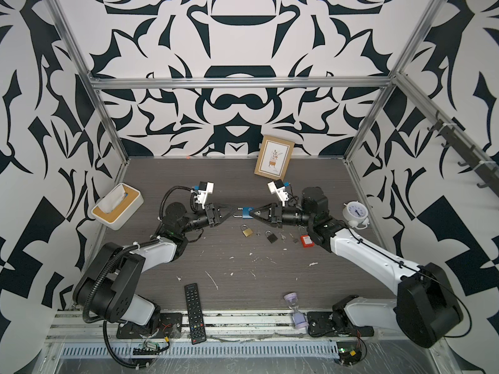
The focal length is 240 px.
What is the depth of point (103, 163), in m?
1.090
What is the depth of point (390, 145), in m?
0.974
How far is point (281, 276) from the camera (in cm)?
85.9
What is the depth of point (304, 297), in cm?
81.3
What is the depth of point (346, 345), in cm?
72.8
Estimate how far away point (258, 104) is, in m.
1.056
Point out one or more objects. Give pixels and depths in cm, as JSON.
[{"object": "brass padlock", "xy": [248, 232], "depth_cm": 97.5}, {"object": "blue padlock", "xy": [247, 212], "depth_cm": 74.8}, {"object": "aluminium base rail", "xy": [247, 324], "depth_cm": 77.0}, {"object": "purple hourglass", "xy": [299, 316], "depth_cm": 75.6}, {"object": "white cable duct", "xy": [85, 350], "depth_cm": 71.3}, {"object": "black remote control", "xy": [196, 323], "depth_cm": 74.8}]
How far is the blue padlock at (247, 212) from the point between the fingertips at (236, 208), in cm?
3.9
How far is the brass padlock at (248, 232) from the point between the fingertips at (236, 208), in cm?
25.3
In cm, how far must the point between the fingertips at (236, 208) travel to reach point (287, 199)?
16.1
